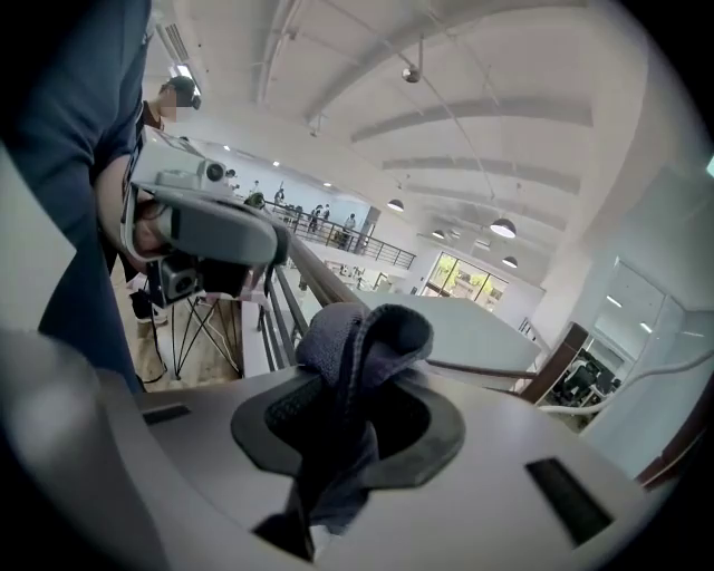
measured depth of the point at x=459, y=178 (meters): 3.57
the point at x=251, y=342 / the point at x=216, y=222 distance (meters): 1.45
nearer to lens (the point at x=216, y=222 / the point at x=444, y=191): point at x=216, y=222
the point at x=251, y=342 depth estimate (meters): 1.20
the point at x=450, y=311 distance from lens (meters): 1.51
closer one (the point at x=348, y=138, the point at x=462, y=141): point at x=462, y=141
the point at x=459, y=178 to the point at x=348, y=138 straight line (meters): 3.28
